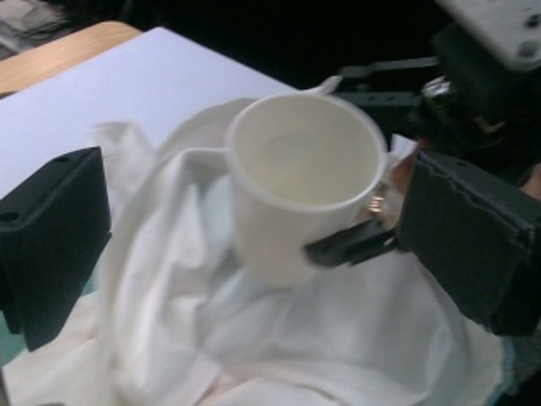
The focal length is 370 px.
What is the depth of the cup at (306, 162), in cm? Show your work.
True size ≈ 9.3 cm
Endpoints: (299, 94), (318, 271)
Apparent size = √((318 − 299)² + (271 − 94)²) = 178 px
Distance = focal length × true size ÷ apparent size = 370 × 9.3 ÷ 178 = 19.3 cm
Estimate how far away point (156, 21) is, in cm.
144.8
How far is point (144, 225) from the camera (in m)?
0.219
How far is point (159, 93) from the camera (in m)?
0.445
